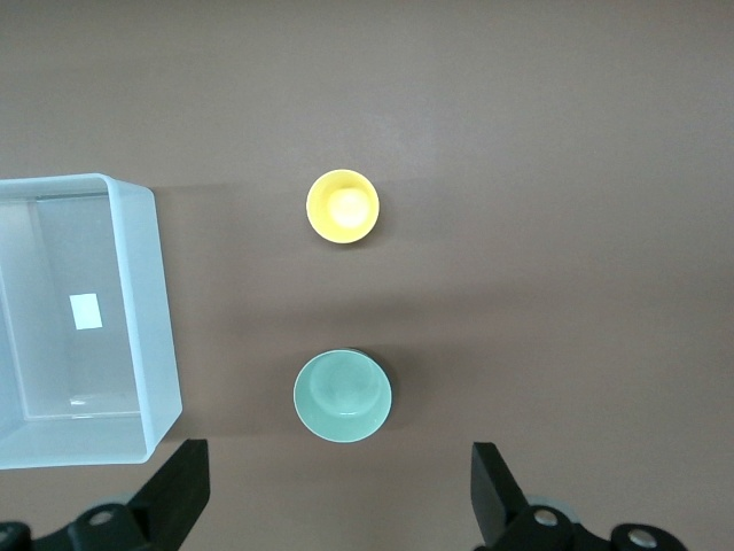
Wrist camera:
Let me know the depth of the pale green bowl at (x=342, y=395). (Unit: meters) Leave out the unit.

0.599

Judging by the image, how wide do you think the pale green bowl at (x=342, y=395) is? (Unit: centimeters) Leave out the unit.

12.4

